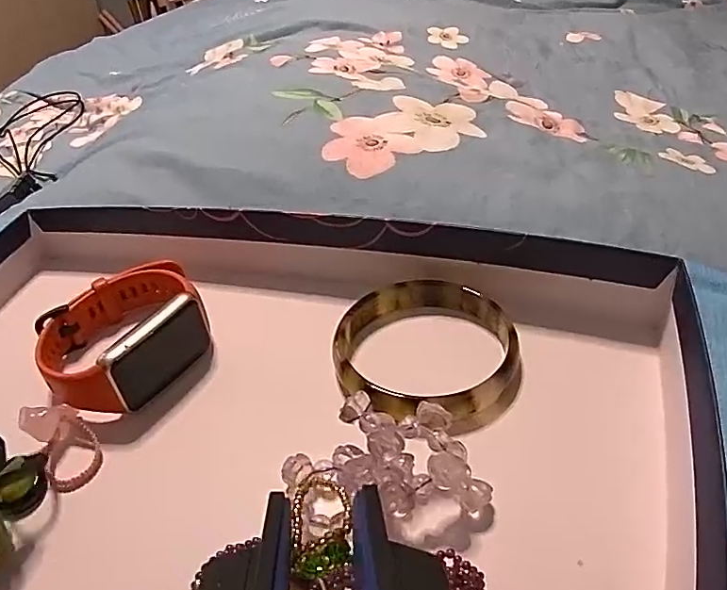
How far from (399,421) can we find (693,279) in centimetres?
13.8

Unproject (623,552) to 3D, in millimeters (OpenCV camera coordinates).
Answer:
(71, 66, 132)

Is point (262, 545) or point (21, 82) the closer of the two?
point (262, 545)

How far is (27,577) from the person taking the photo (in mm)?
135

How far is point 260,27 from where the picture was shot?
2.759 ft

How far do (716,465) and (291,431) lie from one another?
123 millimetres

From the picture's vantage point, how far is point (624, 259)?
0.621 ft

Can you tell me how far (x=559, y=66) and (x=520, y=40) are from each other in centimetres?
11.0

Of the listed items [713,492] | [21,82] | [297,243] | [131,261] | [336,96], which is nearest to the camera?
[713,492]

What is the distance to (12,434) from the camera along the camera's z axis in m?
0.181

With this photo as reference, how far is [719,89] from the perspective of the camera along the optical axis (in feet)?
2.348

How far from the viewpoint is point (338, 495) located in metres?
0.149

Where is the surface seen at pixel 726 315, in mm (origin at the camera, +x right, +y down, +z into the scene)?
(141, 3, 193)

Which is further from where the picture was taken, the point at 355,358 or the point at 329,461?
the point at 355,358

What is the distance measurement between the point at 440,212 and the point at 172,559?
31.3 centimetres

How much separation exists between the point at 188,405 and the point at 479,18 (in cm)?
89.7

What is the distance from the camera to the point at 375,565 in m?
0.090

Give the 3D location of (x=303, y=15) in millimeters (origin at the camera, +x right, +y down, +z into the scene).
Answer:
(-87, -451, 850)

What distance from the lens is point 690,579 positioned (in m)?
0.111

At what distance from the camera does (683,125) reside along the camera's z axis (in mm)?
607

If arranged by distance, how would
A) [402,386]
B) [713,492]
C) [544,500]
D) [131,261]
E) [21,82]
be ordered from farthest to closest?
1. [21,82]
2. [131,261]
3. [402,386]
4. [544,500]
5. [713,492]

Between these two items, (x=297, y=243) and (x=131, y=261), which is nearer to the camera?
(x=297, y=243)

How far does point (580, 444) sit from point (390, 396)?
0.060 m
